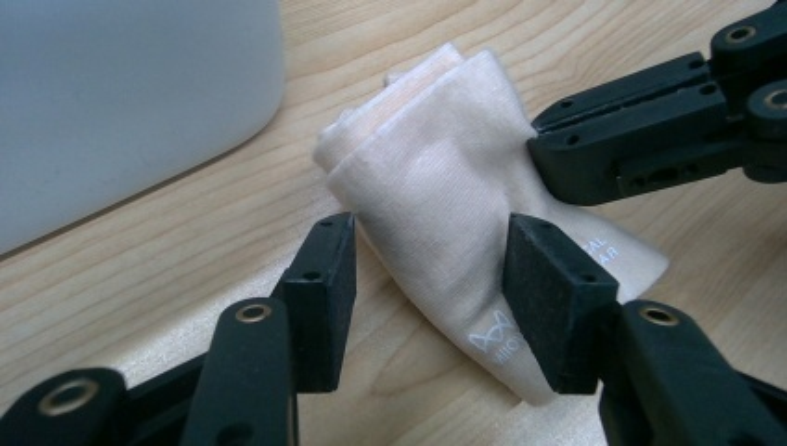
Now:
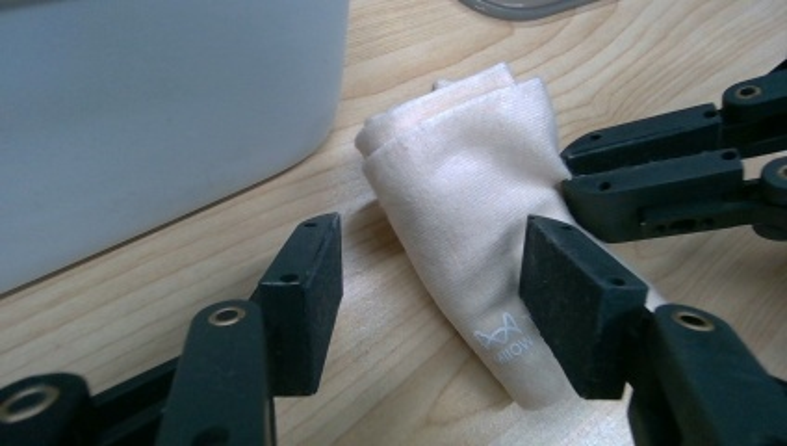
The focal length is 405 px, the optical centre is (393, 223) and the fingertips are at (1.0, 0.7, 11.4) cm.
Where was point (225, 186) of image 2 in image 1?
[166, 169]
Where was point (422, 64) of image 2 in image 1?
[380, 37]
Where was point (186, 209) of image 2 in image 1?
[127, 192]
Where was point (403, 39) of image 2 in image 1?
[361, 14]
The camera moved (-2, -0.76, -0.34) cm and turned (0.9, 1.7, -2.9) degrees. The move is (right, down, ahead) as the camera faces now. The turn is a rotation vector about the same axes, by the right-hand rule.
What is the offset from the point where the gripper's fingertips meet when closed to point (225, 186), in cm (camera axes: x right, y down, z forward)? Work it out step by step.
Match in image 1: (166, 169)
Lens distortion: small
Corrected for the turn = (166, 169) rotated by (-0.9, -1.7, 2.9) degrees = (153, 163)
Shift in x = 153 - 225 = -72 px
Pixels from centre = 153 - 393 = -240 px
Depth = (focal length · move right - pixels from centre · move ahead) / shift = (405 · (-2) - (-240) · (-0.34)) / (-72) = (-810 - 81.6) / (-72) = -891.6 / (-72) = 12.4 cm
Right of the camera = (x - centre x) · depth / focal length = (225 - 393) · 12.4 / 405 = -5.1 cm
Down from the camera = (y - centre y) · depth / focal length = (186 - 223) · 12.4 / 405 = -1.1 cm
From the fingertips = (right, down, depth) - fingertips = (-5.1, -1.1, 12.4) - (1.0, 0.7, 11.4) = (-6.1, -1.8, 1.0) cm
Would closing now pinch that exact spot? no
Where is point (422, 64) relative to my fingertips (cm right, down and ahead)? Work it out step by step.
Match in image 1: (380, 37)
Lens distortion: small
Corrected for the turn = (380, 37) rotated by (-0.9, -1.7, 2.9) degrees = (377, 44)
Shift in x = 377 - 422 = -45 px
Pixels from centre = 377 - 393 = -16 px
Depth = (focal length · move right - pixels from centre · move ahead) / shift = (405 · (-2) - (-16) · (-0.34)) / (-45) = (-810 - 5.44) / (-45) = -815.44 / (-45) = 18.1 cm
Right of the camera = (x - centre x) · depth / focal length = (422 - 393) · 18.1 / 405 = 1.3 cm
Down from the camera = (y - centre y) · depth / focal length = (64 - 223) · 18.1 / 405 = -7.1 cm
From the fingertips = (right, down, depth) - fingertips = (1.3, -7.1, 18.1) - (1.0, 0.7, 11.4) = (0.3, -7.8, 6.7) cm
Would closing now pinch that exact spot? no
